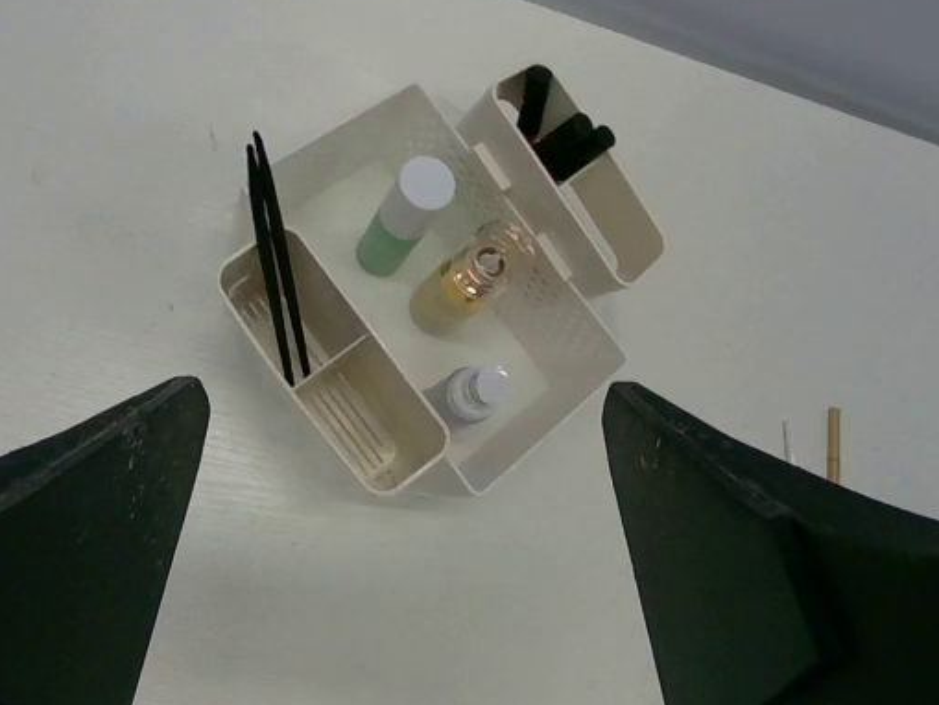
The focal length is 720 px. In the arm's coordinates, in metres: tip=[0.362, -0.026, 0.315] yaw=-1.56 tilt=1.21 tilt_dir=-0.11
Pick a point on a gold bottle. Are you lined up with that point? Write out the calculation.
Gold bottle: at (473, 275)
Where the gripper would land if lowered straight down: (268, 487)
Gap right in the picture: about 0.089 m
Gap up in the picture: about 0.105 m
Picture right, in the arm's axes = (cos(yaw), sin(yaw)) = (cos(-1.56), sin(-1.56)) = (0.011, -1.000)
Picture up, in the arm's axes = (-sin(yaw), cos(yaw)) = (1.000, 0.011)
Move = gap right * picture right + gap up * picture up = 0.089 * (0.011, -1.000) + 0.105 * (1.000, 0.011) = (0.106, -0.088) m
New position = tip + move = (0.362, -0.026) + (0.106, -0.088) = (0.468, -0.114) m
Distance to move = sqrt(0.106^2 + (-0.088)^2) = 0.138 m
Lined up (within 0.02 m)? 0.138 >= 0.02, so no
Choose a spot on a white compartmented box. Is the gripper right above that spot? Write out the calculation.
White compartmented box: at (375, 362)
Where the gripper would land if lowered straight down: (268, 487)
Gap right in the picture: about 0.036 m
Gap up in the picture: about 0.052 m
Picture right, in the arm's axes = (cos(yaw), sin(yaw)) = (cos(-1.56), sin(-1.56)) = (0.011, -1.000)
Picture up, in the arm's axes = (-sin(yaw), cos(yaw)) = (1.000, 0.011)
Move = gap right * picture right + gap up * picture up = 0.036 * (0.011, -1.000) + 0.052 * (1.000, 0.011) = (0.052, -0.035) m
New position = tip + move = (0.362, -0.026) + (0.052, -0.035) = (0.414, -0.061) m
Distance to move = sqrt(0.052^2 + (-0.035)^2) = 0.063 m
Lined up (within 0.02 m)? 0.063 >= 0.02, so no
